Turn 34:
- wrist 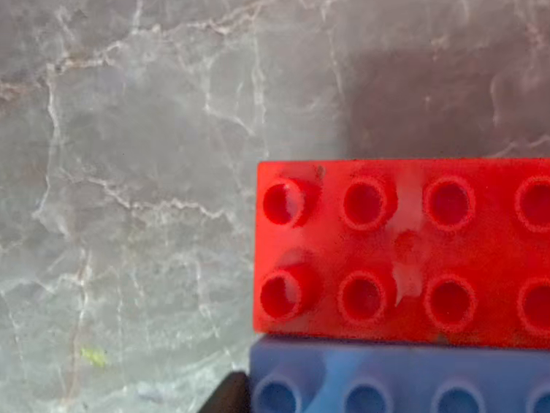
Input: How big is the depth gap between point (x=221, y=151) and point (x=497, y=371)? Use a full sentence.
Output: The distance from the camera to point (x=221, y=151) exceeds that to point (x=497, y=371) by 7.1 centimetres.
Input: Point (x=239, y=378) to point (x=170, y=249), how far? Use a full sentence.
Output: The distance of point (x=239, y=378) from point (x=170, y=249) is about 6.6 centimetres.
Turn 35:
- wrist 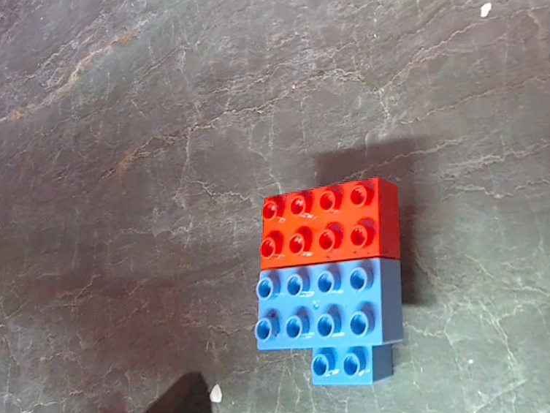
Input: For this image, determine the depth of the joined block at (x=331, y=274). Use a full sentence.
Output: From the viewpoint of this photo, the joined block at (x=331, y=274) is 21.6 centimetres away.
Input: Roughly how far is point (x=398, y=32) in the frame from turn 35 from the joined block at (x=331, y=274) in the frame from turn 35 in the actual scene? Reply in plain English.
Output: Straight-line distance, point (x=398, y=32) in the frame from turn 35 to the joined block at (x=331, y=274) in the frame from turn 35: 13.0 centimetres.
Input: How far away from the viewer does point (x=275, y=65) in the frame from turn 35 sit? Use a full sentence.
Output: The camera sees point (x=275, y=65) in the frame from turn 35 at a depth of 31.4 centimetres.
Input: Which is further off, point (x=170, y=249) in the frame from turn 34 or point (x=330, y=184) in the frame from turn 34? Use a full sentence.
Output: As for point (x=170, y=249) in the frame from turn 34 and point (x=330, y=184) in the frame from turn 34, the farther away is point (x=170, y=249) in the frame from turn 34.
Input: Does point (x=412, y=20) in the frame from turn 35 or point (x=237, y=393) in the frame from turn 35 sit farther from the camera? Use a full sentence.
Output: Of the two, point (x=412, y=20) in the frame from turn 35 and point (x=237, y=393) in the frame from turn 35, the farther is point (x=237, y=393) in the frame from turn 35.
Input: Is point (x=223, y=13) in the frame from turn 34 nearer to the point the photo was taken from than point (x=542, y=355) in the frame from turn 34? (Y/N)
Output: N.
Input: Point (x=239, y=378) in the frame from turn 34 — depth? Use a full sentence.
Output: Point (x=239, y=378) in the frame from turn 34 appears at a camera distance of 10.2 centimetres.
